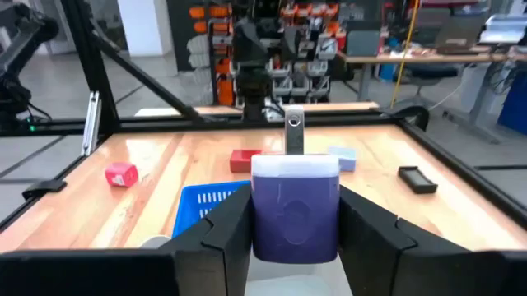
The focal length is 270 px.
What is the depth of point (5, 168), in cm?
210.6
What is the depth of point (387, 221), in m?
0.071
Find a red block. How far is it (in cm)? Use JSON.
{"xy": [121, 173], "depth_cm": 43.8}
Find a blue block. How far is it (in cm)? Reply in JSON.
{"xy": [347, 154], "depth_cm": 48.3}
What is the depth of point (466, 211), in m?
0.379
